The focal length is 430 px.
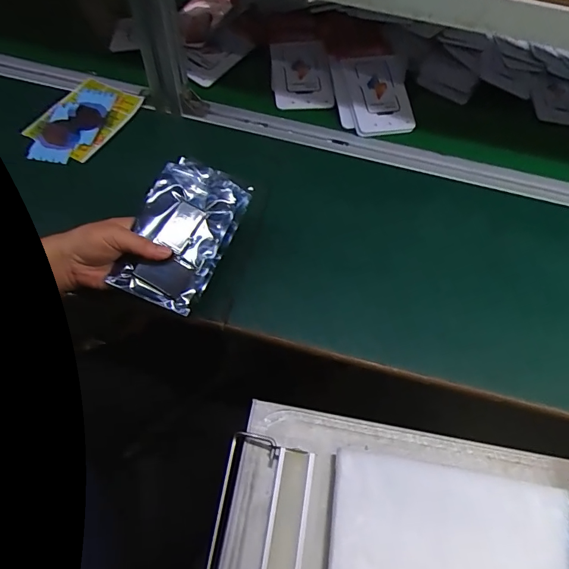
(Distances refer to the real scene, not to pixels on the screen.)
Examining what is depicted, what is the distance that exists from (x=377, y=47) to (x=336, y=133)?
15.3 centimetres

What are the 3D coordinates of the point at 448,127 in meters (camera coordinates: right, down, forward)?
(0.266, -0.256, 0.692)

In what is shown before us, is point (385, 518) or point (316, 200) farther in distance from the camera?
point (316, 200)

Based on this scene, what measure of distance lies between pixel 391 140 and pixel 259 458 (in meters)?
0.462

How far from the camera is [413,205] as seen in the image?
1.931 feet

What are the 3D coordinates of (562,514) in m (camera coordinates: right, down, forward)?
(0.255, 0.211, 0.391)

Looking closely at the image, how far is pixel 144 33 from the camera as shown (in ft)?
1.923

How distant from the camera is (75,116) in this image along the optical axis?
0.580 meters

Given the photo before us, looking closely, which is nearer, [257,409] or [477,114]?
[257,409]

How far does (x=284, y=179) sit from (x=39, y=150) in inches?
12.31

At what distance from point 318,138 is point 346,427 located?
391 millimetres

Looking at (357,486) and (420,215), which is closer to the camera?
(357,486)

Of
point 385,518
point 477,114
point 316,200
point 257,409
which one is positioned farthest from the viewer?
point 477,114

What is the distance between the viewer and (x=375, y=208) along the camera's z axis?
58.3 centimetres

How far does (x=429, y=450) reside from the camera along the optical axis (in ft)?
1.449

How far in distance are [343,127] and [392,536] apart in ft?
1.666

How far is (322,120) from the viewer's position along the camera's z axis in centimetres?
61.7

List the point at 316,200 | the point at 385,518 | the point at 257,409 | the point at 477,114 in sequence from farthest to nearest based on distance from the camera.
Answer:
the point at 477,114 > the point at 316,200 > the point at 257,409 > the point at 385,518

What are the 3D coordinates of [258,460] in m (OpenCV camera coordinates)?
(-0.026, 0.176, 0.425)

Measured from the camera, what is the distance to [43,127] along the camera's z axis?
1.880 feet

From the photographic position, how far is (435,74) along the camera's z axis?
66.6 cm

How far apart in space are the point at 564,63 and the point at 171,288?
71.6cm

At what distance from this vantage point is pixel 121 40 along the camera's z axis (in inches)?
25.52
